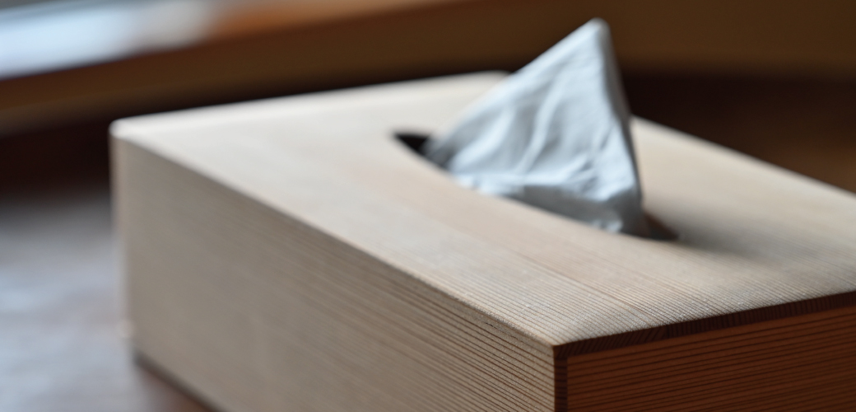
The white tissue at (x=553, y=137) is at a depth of 22.4 inches.
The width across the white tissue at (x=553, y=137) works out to 3.0 inches.
